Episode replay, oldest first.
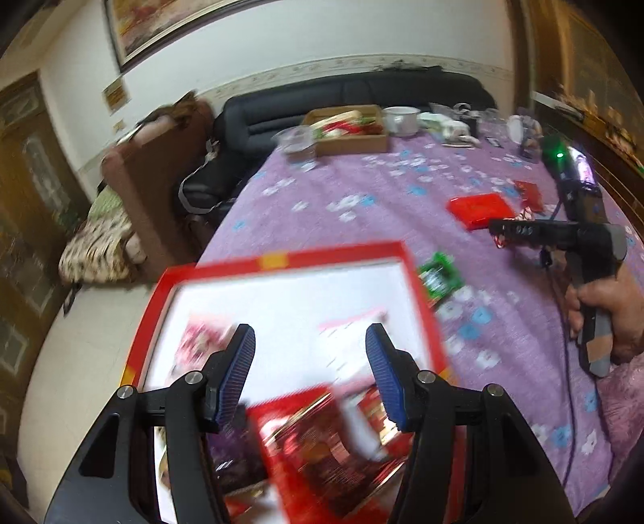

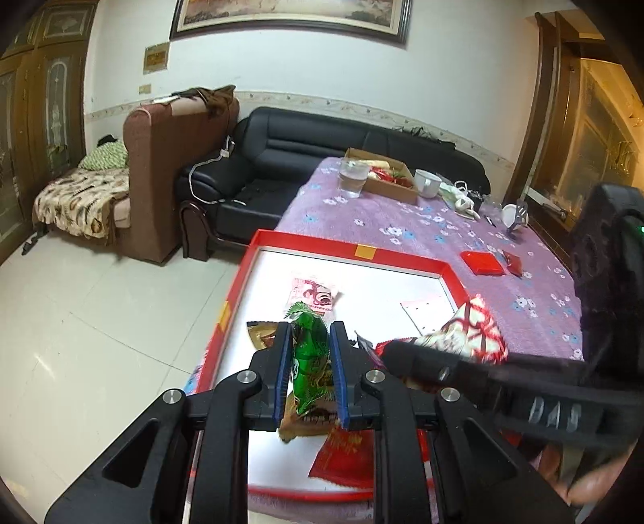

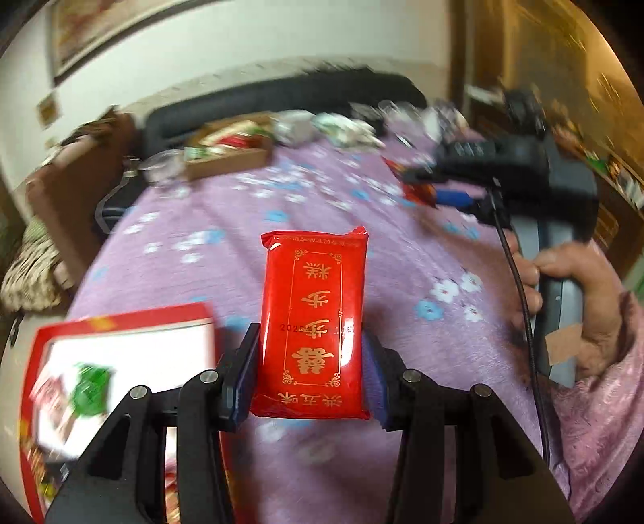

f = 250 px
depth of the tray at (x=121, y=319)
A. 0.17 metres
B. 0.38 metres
A
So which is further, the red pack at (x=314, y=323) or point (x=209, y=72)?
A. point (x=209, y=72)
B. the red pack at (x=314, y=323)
A
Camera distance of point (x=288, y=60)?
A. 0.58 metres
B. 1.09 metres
B
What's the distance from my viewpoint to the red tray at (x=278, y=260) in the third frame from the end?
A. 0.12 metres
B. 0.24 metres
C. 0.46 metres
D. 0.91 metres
B
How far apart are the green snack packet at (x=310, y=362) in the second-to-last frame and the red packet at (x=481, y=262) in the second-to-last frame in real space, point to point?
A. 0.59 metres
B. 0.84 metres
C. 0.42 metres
C
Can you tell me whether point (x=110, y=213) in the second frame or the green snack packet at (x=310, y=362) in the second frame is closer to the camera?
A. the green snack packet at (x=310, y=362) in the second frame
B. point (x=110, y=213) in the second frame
A
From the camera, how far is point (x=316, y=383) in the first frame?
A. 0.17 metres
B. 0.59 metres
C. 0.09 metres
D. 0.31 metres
A
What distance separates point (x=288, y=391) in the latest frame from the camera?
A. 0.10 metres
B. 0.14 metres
A
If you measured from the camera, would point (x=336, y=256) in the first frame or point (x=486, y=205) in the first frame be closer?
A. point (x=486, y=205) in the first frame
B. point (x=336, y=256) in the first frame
B
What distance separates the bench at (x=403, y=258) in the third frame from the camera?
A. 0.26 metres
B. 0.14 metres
A
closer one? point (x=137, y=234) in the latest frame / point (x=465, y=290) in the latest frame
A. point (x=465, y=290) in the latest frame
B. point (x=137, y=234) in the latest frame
A
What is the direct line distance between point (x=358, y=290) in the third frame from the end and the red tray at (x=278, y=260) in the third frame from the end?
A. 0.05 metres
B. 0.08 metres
B
